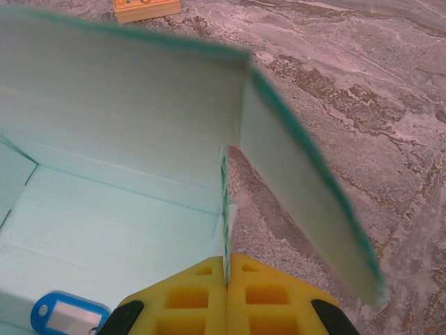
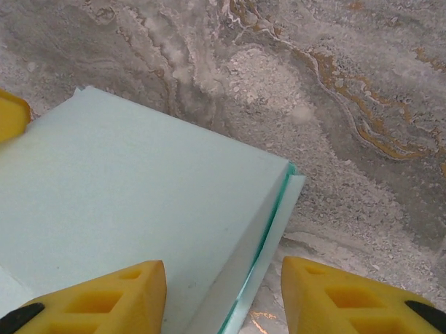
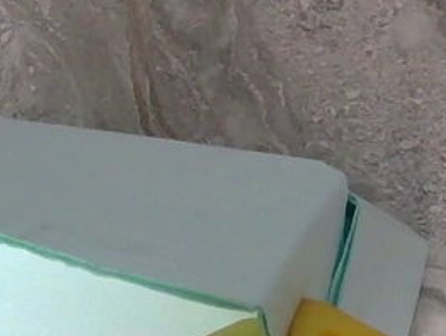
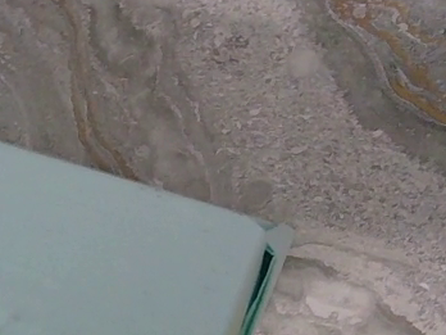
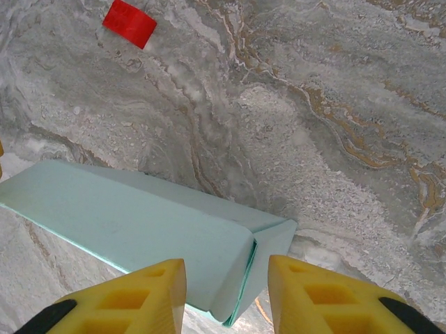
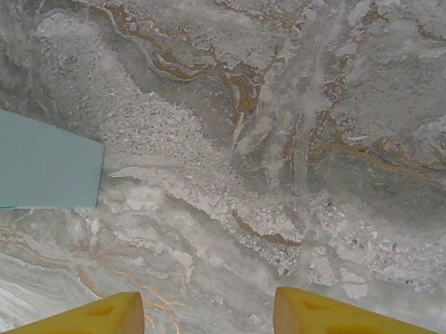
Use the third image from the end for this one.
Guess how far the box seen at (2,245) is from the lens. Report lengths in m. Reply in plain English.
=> Depth: 0.091 m.
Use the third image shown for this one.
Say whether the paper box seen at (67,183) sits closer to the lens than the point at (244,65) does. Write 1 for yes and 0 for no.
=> 1
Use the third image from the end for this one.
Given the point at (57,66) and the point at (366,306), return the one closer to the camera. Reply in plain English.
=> Should be the point at (366,306).
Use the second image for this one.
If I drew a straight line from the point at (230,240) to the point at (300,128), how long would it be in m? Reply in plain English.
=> Roughly 0.095 m.
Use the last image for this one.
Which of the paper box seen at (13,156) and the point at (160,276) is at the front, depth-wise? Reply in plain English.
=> The paper box seen at (13,156) is closer.
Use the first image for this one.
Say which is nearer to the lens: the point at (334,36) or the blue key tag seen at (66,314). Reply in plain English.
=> Should be the blue key tag seen at (66,314).
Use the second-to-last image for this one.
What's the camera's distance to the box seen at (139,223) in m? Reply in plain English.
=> It's 0.132 m away.
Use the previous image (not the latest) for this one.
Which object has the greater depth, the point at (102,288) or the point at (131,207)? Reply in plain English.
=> The farther one is the point at (131,207).
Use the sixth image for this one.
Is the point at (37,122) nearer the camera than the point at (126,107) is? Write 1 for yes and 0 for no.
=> 1
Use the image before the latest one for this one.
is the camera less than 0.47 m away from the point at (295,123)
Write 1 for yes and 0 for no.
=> 1
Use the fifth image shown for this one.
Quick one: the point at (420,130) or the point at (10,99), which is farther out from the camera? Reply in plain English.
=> The point at (10,99) lies farther out.
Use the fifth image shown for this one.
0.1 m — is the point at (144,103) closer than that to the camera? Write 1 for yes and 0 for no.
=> 0
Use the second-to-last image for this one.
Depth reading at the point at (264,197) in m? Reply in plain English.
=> Approximately 0.222 m.
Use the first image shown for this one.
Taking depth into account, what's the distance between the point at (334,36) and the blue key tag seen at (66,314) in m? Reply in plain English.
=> Straight line: 0.310 m.
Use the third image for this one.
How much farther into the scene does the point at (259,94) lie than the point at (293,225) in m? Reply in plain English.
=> It's 0.123 m farther away.
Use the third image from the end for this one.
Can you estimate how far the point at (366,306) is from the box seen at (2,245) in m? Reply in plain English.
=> Around 0.140 m, point to point.
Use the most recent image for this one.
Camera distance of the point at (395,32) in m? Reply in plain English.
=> The camera is 0.195 m from the point at (395,32).
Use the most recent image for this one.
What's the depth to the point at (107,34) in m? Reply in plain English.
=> It's roughly 0.232 m from the lens.
